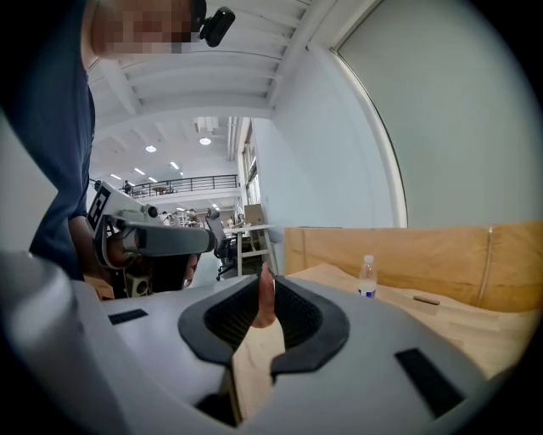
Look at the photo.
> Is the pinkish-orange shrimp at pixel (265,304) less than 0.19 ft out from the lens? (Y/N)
N
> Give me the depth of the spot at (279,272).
It's 5.8 ft away.
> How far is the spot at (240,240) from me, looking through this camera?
That's 5.3 ft.
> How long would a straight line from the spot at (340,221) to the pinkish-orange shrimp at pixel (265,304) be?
Estimated: 3.0 ft.
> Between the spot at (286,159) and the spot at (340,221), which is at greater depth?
the spot at (286,159)
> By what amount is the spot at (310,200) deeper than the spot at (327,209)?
Roughly 0.7 ft.
